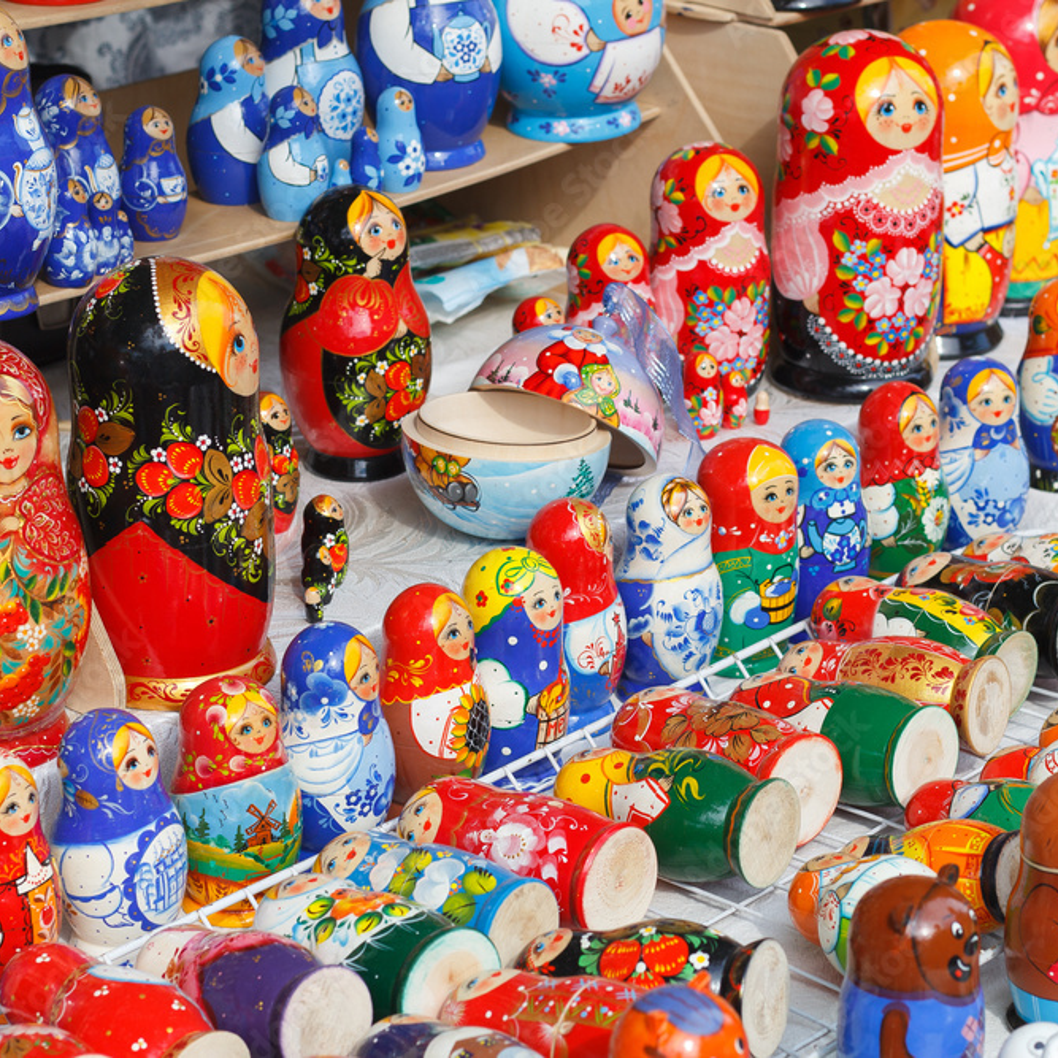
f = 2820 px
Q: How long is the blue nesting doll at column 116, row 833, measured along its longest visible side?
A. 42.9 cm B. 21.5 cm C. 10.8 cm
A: C. 10.8 cm
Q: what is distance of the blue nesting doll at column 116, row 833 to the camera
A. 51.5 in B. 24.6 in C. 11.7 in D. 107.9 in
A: A. 51.5 in
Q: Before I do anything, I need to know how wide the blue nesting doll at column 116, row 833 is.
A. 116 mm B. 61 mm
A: B. 61 mm
